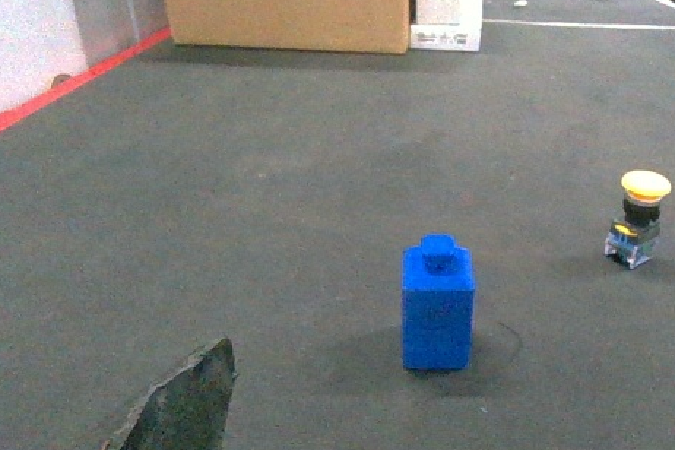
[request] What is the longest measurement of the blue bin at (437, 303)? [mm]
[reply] That's around 93 mm.
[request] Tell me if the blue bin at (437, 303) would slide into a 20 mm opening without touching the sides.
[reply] nope
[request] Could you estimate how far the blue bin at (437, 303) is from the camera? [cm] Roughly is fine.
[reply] Looks like 38 cm.
